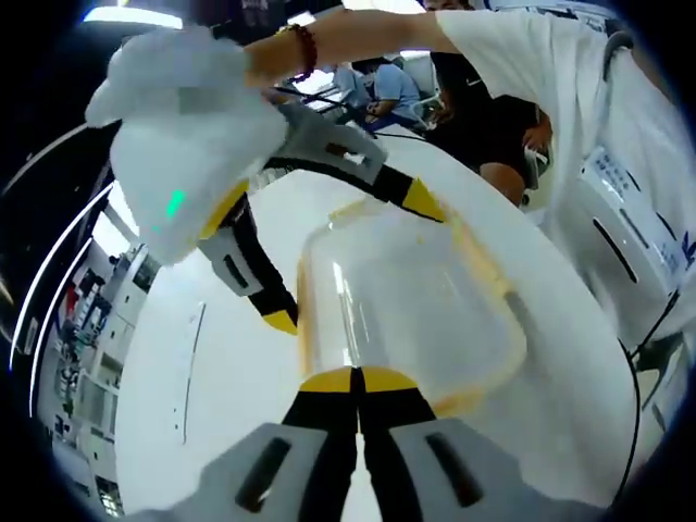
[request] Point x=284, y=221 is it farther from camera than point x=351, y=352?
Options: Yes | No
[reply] Yes
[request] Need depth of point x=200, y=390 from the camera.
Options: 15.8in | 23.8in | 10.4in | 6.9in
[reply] 10.4in
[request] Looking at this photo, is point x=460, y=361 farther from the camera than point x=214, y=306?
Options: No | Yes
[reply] No
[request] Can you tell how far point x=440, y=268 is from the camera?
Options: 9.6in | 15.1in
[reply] 9.6in
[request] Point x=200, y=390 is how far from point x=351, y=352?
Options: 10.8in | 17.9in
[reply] 10.8in
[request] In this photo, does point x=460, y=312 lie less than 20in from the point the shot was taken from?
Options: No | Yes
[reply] Yes
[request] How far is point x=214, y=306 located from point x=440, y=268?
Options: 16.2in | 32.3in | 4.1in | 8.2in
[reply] 16.2in
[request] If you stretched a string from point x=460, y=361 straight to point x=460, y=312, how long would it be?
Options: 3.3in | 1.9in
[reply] 1.9in
